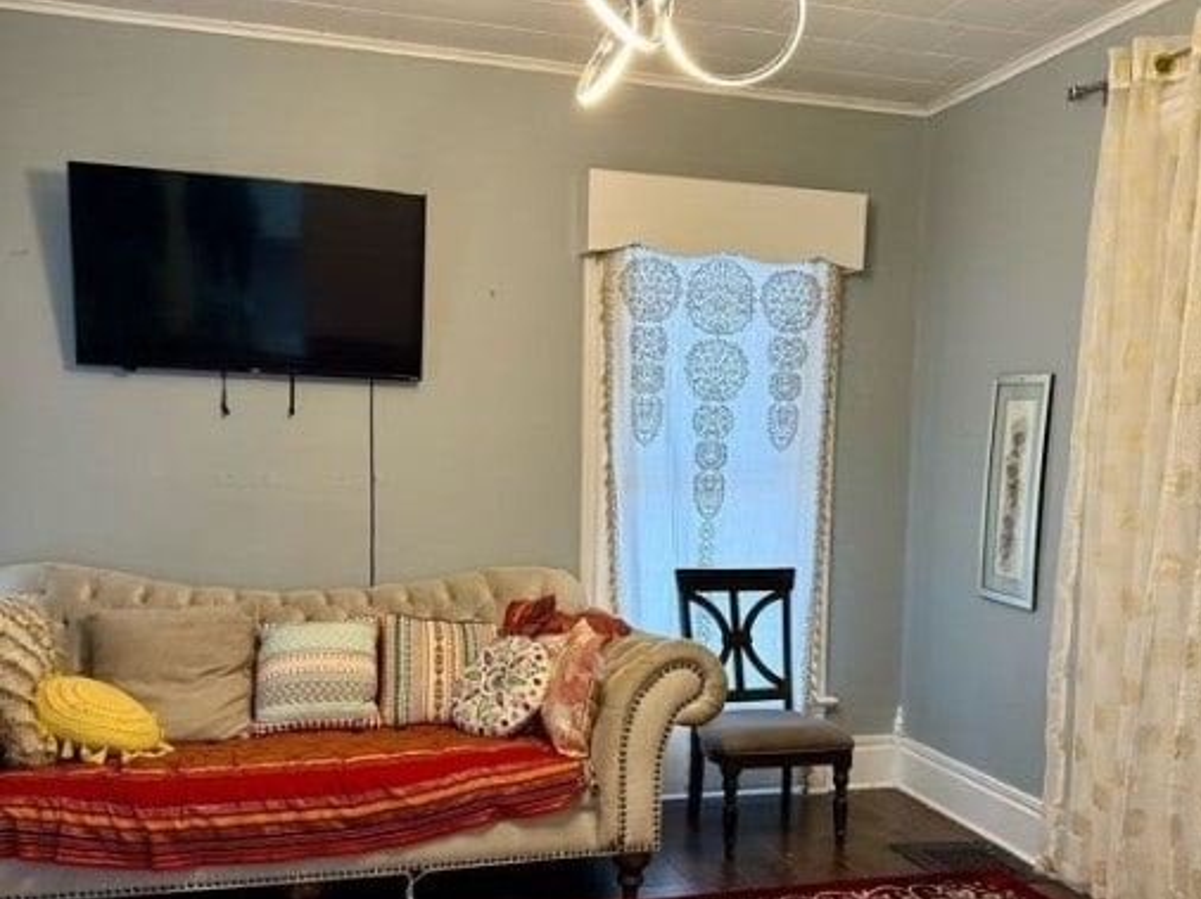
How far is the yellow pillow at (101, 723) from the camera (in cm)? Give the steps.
Edge pixels: (34, 712), (163, 732)
Real size ≈ 35.4 cm
Apparent size = sqrt((163 - 34)^2 + (732 - 712)^2) = 131 px
Focal length ≈ 1250 px
Depth = focal length * real size / apparent size = 1250 * 35.4 / 131 = 337.8 cm
